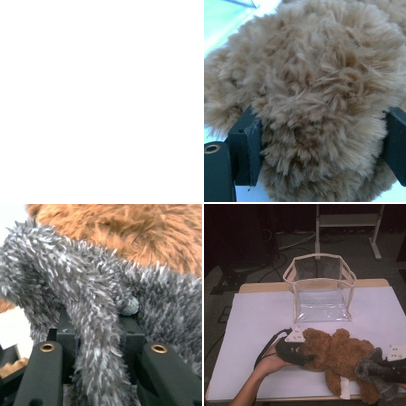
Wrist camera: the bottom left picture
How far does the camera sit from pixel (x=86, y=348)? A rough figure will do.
71 millimetres
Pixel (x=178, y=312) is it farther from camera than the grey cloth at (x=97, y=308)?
yes
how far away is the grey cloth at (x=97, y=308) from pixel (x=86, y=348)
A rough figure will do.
16 millimetres
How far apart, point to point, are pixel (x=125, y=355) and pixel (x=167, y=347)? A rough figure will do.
16 millimetres
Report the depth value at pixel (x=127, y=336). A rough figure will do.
75 millimetres
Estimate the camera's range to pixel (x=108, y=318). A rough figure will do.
74 millimetres
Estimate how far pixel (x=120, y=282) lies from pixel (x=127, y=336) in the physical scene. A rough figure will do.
29 millimetres
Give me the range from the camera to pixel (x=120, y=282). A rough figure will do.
92 millimetres
